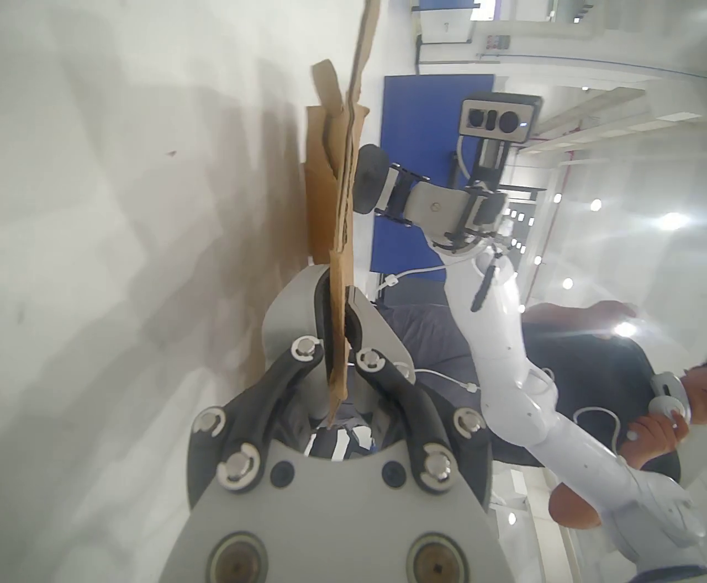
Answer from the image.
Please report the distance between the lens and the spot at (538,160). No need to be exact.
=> 576cm
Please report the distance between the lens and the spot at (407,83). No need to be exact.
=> 47cm
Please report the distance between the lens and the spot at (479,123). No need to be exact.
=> 24cm
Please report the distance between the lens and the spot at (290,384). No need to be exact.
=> 8cm
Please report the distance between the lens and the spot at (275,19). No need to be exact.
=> 14cm
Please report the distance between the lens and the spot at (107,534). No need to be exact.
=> 9cm
